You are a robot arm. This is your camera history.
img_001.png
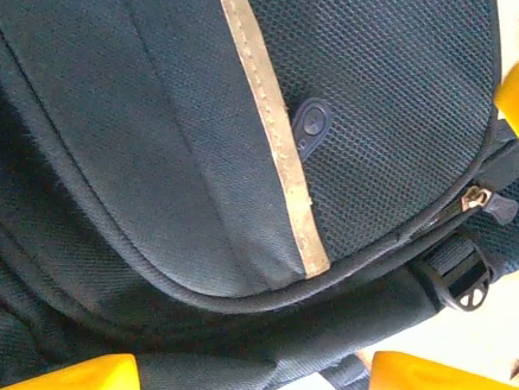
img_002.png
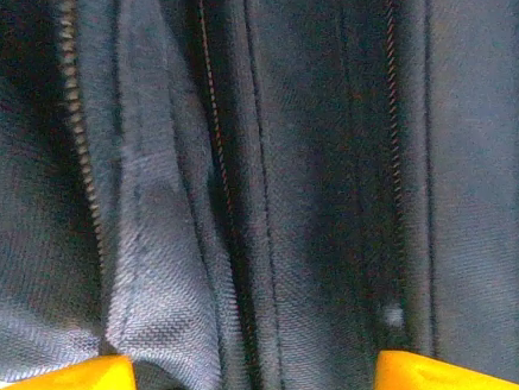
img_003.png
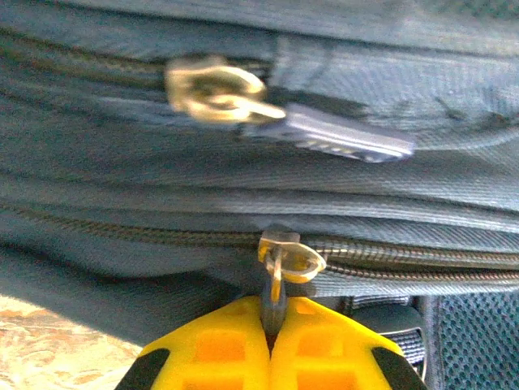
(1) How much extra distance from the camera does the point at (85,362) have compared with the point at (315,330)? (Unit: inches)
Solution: About 4.1 in.
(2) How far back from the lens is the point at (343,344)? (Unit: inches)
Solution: Somewhere near 2.5 in.
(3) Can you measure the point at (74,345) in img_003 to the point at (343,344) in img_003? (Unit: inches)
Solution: Around 6.8 in, point to point.
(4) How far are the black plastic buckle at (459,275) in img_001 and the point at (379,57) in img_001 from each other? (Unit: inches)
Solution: It comes to 4.6 in.
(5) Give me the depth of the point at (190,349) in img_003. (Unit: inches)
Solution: The camera is 2.5 in from the point at (190,349) in img_003.
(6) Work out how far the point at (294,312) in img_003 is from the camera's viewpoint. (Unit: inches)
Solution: The depth is 3.1 in.
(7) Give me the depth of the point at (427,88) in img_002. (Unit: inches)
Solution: The point at (427,88) in img_002 sits about 3.8 in away.
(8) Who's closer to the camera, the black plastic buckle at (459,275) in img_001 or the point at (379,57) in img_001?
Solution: The point at (379,57) in img_001 is closer to the camera.
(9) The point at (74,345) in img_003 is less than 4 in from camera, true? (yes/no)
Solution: No
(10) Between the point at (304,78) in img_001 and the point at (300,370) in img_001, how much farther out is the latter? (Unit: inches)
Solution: 1.3 in.
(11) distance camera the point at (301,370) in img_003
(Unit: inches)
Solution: 2.2 in, roughly.
